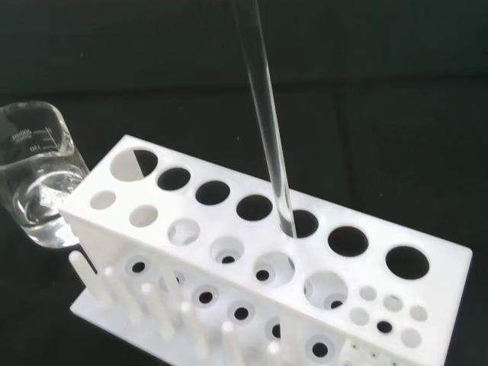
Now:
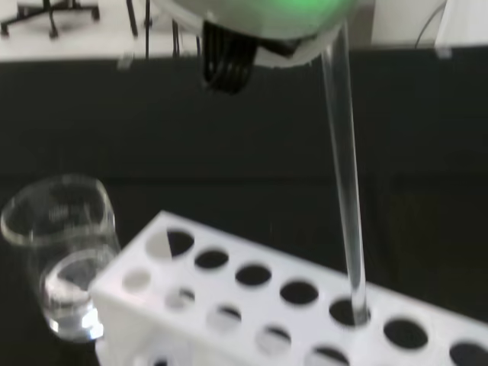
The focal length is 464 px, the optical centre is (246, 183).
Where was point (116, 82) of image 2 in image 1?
out of view
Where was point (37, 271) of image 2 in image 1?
[10, 190]
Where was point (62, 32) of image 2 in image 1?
out of view
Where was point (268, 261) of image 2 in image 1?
[227, 180]
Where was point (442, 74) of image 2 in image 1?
out of view
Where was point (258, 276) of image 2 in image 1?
[218, 193]
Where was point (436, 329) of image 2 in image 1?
[374, 237]
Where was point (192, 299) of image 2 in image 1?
[155, 216]
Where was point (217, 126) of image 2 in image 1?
[187, 32]
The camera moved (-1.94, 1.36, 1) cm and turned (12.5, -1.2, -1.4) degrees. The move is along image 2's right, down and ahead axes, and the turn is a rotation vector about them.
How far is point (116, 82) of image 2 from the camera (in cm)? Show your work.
Match in image 1: out of view, so can't triangulate
Depth ≈ 69.8 cm
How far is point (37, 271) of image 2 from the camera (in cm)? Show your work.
Match in image 1: (10, 190)
Lens distortion: small
Corrected for the turn = (10, 190) rotated by (-12.5, 1.2, 1.4) degrees = (15, 287)
Parallax in x = 15 - 37 = -22 px
Pixels from centre = 15 - 246 = -231 px
Depth = (focal length * move right - pixels from centre * move ahead) / parallax = (464 * (-1.94) - (-231) * 1) / (-22) = (-900.16 - (-231)) / (-22) = -669.16 / (-22) = 30.4 cm
